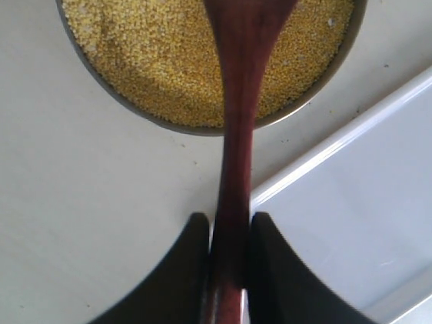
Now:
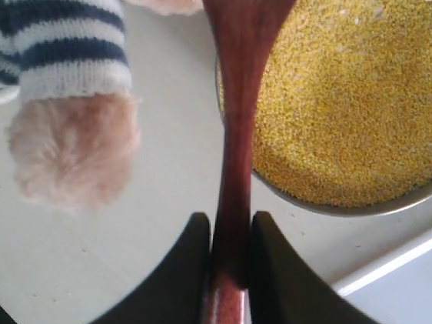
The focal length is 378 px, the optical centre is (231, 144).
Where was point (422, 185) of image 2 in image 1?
[295, 99]
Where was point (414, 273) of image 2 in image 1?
[304, 189]
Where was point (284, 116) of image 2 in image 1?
[148, 31]
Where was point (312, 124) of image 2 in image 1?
[181, 40]
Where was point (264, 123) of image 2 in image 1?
[123, 40]
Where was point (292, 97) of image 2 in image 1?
[155, 9]
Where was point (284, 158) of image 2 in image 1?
[153, 79]
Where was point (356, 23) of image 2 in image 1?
out of view
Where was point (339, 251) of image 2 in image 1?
hidden
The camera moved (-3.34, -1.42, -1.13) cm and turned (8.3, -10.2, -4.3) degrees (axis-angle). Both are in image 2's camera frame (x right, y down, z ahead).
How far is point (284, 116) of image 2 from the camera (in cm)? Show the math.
Same point in image 1: (148, 31)
Lens distortion: small
Without the rotation = (148, 31) rotated by (-8.3, 10.2, 4.3) degrees = (224, 87)
Disparity in x = 224 − 284 = -60 px
Pixels from centre = 224 − 231 = -7 px
Depth = (focal length × move right − pixels from centre × move ahead) ÷ disparity = (378 × (-3.34) − (-7) × (-1.13)) ÷ (-60) = (-1262.52 − 7.91) ÷ (-60) = -1270.43 ÷ (-60) = 21.2 cm
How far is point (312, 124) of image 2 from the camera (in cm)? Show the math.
Same point in image 1: (181, 40)
Lens distortion: small
Without the rotation = (181, 40) rotated by (-8.3, 10.2, 4.3) degrees = (255, 97)
Disparity in x = 255 − 312 = -57 px
Pixels from centre = 255 − 231 = 24 px
Depth = (focal length × move right − pixels from centre × move ahead) ÷ disparity = (378 × (-3.34) − 24 × (-1.13)) ÷ (-57) = (-1262.52 − (-27.12)) ÷ (-57) = -1235.4 ÷ (-57) = 21.7 cm
